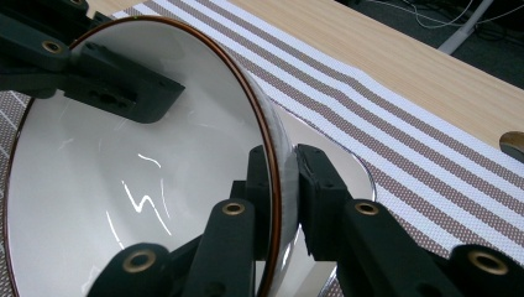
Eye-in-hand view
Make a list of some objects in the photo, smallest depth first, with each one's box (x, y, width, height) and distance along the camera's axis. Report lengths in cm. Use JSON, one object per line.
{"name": "white plate", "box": [276, 106, 101, 191], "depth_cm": 13.9}
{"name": "striped placemat", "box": [0, 0, 524, 264], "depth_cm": 18.2}

